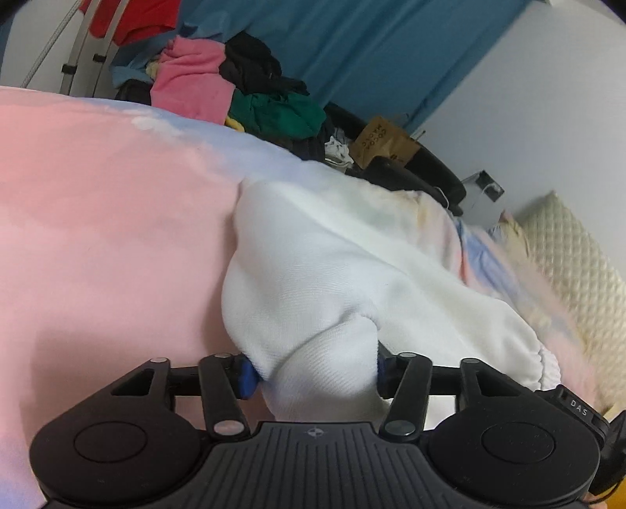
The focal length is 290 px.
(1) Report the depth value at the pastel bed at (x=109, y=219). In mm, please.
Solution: 170 mm
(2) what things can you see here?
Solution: a black gripper, a white piece of fabric, a pastel bed, a pile of clothes, a blue curtain, a cardboard-brown box or bag and a quilted headboard.
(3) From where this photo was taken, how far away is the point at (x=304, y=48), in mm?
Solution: 1082 mm
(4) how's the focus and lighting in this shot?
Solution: a bit soft, evenly lit indoors
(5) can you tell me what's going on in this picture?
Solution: a black gripper is at a bunched-up white cloth or garment on a pastel bed, with a heap of clothes and a blue curtain in the background.
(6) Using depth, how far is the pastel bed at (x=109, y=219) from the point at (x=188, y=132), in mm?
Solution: 173 mm
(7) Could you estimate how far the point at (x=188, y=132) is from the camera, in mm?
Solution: 288 mm
